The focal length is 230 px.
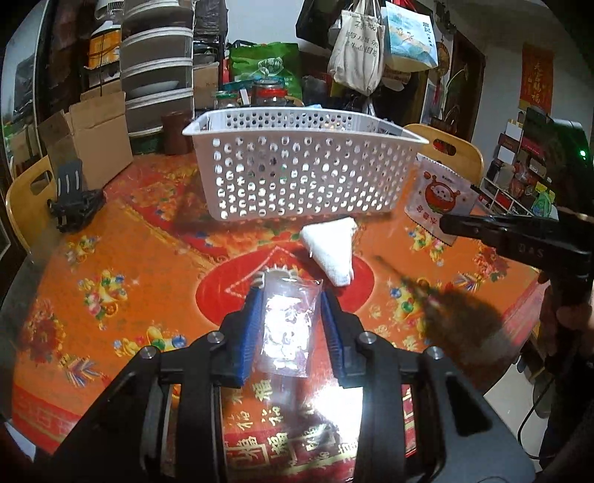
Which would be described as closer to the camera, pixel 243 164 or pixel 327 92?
pixel 243 164

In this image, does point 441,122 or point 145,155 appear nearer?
point 145,155

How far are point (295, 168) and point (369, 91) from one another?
85.4cm

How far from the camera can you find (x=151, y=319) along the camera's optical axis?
0.551 feet

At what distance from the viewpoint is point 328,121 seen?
395 mm

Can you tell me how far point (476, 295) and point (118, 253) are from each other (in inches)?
17.43

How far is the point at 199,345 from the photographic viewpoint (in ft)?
0.228

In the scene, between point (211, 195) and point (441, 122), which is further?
point (441, 122)

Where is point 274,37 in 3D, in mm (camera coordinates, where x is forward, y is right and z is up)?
(1030, -100, 1224)

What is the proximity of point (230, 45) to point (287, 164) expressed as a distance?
1334mm

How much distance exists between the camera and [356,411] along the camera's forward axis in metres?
0.121

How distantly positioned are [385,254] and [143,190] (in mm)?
411

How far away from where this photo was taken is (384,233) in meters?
0.289

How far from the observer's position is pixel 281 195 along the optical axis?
0.841 feet

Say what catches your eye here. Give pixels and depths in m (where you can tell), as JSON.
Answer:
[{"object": "folded towel", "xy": [332, 251], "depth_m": 0.215}, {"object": "clear bag", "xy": [288, 327]}, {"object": "tabletop", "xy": [123, 268], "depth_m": 0.210}, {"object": "cardboard box", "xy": [89, 138]}, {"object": "printed packet", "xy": [438, 201], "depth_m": 0.181}, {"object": "basket", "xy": [304, 167], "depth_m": 0.240}]

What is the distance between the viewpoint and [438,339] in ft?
0.537

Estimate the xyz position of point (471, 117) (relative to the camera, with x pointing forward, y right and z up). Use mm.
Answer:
(2025, 2408, 1551)

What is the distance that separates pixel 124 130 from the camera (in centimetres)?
41.4
